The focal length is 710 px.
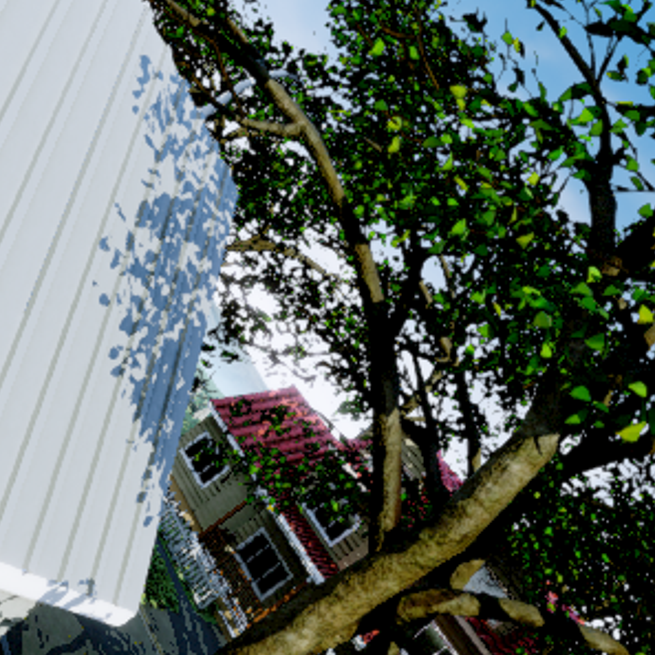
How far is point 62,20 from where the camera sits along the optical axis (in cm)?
497

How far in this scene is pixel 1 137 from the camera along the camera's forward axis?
4.33 meters

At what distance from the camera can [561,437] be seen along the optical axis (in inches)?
344

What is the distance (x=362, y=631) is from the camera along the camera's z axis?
879 centimetres

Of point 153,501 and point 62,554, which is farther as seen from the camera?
point 153,501

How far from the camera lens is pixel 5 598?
6.03 m

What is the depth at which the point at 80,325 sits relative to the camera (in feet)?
17.9

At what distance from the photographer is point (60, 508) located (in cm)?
532

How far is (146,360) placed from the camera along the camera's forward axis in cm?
654

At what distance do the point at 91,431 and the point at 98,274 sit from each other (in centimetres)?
128

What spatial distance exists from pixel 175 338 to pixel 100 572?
7.53 ft

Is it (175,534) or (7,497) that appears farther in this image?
(175,534)

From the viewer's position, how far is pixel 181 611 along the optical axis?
20.5 metres

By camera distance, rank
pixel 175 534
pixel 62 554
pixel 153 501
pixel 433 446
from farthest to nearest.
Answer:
pixel 175 534 > pixel 433 446 > pixel 153 501 > pixel 62 554

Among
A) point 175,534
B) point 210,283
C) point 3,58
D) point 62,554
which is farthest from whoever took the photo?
point 175,534

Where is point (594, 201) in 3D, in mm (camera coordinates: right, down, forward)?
(3828, -1920, 10921)

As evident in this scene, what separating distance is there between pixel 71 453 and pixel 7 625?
7.20 ft

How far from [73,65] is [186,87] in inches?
78.3

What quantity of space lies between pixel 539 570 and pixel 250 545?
15.1m

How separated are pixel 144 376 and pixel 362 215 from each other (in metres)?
5.56

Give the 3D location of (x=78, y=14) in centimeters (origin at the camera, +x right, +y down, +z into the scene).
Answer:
(-199, -251, 517)

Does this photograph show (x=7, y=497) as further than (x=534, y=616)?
No

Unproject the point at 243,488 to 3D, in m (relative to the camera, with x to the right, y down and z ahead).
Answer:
(-3.47, 6.15, 28.41)
